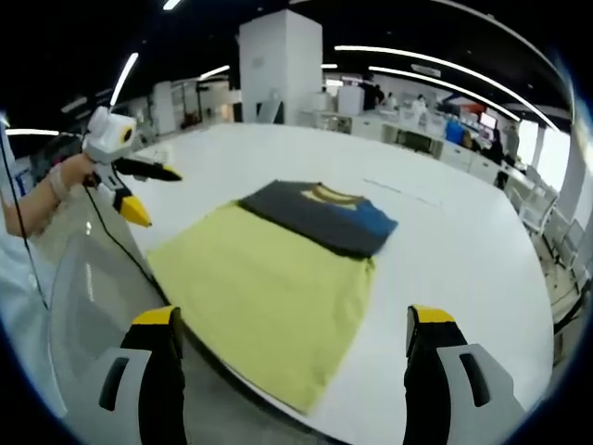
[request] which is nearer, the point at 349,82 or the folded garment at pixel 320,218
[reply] folded garment at pixel 320,218
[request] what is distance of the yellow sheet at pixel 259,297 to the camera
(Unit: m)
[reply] 0.257
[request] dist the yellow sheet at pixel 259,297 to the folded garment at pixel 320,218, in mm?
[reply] 206
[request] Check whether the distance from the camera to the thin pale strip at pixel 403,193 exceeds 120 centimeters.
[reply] no
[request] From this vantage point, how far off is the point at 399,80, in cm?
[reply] 438.2
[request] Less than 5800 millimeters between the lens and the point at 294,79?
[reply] yes
